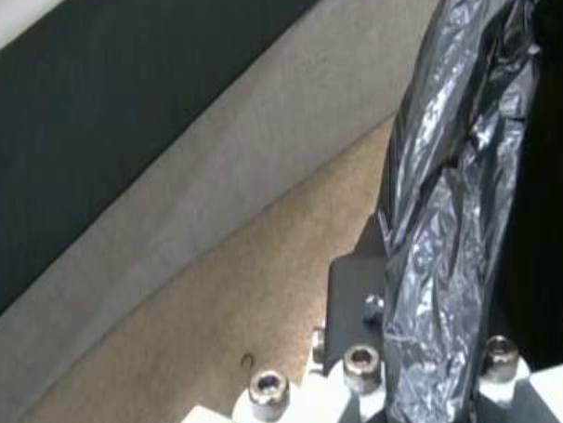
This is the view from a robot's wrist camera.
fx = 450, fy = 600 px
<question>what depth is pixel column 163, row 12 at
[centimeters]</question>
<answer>34.4</answer>
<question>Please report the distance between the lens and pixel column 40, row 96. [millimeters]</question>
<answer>304</answer>
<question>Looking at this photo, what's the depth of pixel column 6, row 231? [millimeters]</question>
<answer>325</answer>
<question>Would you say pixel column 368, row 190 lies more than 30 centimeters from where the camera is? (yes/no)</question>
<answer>Yes.</answer>
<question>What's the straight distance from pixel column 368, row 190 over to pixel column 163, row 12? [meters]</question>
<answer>0.307</answer>
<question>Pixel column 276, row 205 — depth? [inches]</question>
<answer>23.1</answer>
